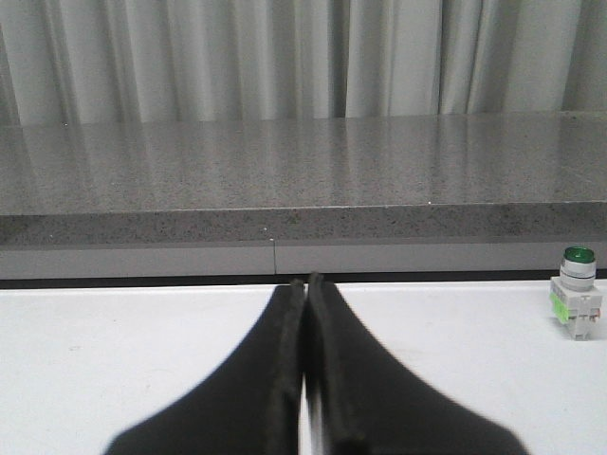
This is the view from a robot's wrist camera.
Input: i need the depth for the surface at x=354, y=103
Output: approximately 1096 millimetres
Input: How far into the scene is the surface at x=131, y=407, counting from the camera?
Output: approximately 375 millimetres
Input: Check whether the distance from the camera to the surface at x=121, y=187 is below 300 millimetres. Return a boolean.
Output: false
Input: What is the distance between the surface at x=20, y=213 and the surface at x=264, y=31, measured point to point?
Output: approximately 688 millimetres
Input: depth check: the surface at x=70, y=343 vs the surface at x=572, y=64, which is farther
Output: the surface at x=572, y=64
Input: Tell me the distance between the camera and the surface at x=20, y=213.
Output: approximately 533 millimetres
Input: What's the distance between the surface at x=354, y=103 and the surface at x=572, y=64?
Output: approximately 510 millimetres
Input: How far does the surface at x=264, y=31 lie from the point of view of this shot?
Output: approximately 1043 millimetres
